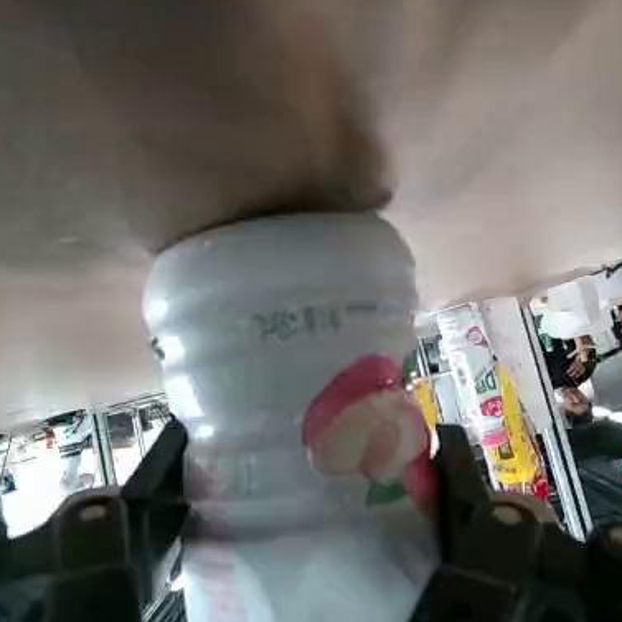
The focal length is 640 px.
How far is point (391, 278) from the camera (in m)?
0.127
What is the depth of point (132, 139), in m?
0.079
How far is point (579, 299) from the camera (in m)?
1.094
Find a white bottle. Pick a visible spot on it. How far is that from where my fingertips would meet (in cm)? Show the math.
Where the fingertips would meet: pixel (318, 447), depth ≈ 15.6 cm
White bottle: pixel (278, 317), depth ≈ 11.4 cm
Ahead = object depth − fingertip depth = 11.4 − 15.6 = -4.2 cm
Right of the fingertips ≈ -0.5 cm
Down from the fingertips ≈ -3.7 cm
Total distance = √(ahead² + right² + down²) = √((-4.2)² + (-0.5)² + (-3.7)²) = 5.6 cm
